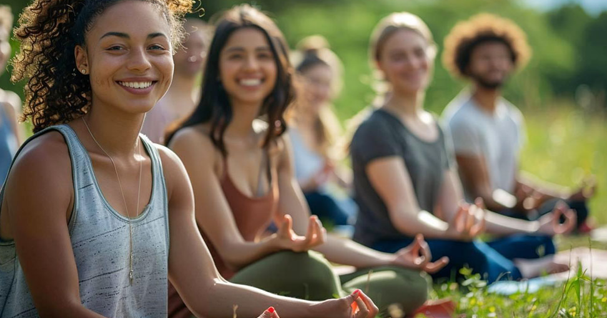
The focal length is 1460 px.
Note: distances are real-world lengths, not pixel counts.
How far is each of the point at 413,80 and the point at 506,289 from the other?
1794 mm

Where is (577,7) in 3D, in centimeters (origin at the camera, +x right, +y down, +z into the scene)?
(658, -365, 3500)

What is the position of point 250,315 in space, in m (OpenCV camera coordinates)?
(-0.15, 0.45, 4.19)

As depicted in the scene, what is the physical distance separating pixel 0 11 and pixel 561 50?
26.4 metres

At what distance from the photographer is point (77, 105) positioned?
411 cm

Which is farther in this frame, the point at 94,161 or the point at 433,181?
the point at 433,181

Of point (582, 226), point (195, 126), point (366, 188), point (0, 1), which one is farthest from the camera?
point (0, 1)

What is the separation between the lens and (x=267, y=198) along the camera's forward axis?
6255 mm

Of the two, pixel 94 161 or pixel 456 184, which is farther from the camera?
pixel 456 184

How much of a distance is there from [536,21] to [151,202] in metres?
31.7

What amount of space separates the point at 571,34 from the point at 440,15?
3.18 m

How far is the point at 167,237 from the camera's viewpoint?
426cm

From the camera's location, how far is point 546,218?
8530mm

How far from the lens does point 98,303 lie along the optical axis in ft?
12.9

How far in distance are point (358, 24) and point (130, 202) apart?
2971 centimetres

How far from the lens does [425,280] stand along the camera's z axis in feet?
21.1

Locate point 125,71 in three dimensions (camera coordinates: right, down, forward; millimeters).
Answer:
(-485, -239, 3965)

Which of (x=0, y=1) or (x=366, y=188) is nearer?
(x=366, y=188)

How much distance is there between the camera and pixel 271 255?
17.8 ft

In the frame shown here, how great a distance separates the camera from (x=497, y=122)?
10.6m

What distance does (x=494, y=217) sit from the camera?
879cm

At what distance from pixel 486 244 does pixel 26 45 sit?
4883 mm

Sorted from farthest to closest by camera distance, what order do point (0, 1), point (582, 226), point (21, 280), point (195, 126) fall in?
point (0, 1), point (582, 226), point (195, 126), point (21, 280)
